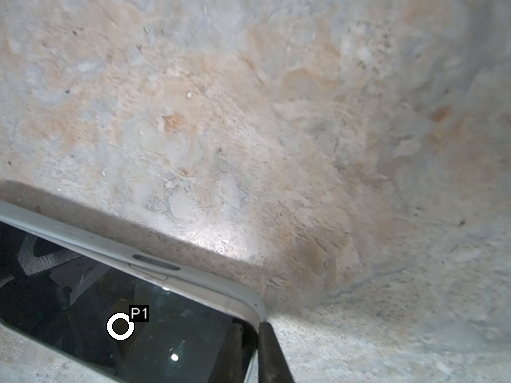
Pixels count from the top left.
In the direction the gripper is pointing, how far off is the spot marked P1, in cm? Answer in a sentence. Moving straight along its axis, the tool tip reaches the level of the spot marked P1 after 1.9 centimeters.
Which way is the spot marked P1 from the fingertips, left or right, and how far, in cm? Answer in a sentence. Laterally, the spot marked P1 lies away from the gripper tips by 5.9 centimeters to the left.
